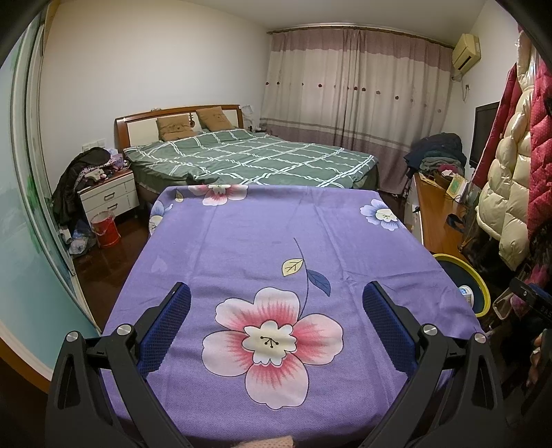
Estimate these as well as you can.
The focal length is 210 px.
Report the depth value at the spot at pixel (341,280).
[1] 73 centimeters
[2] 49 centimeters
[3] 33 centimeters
3
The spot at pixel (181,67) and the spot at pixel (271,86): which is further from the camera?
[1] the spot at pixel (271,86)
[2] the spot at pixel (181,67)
1
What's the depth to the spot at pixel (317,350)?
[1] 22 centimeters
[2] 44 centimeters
1
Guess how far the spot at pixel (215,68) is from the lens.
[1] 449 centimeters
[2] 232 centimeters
2
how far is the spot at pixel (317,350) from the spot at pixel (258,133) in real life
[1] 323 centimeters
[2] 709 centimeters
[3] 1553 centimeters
1
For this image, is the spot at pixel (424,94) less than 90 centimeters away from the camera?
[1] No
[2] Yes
1
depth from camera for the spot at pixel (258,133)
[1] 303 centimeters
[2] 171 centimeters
1
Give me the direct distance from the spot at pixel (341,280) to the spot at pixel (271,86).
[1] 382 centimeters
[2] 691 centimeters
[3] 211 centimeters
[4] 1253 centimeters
1
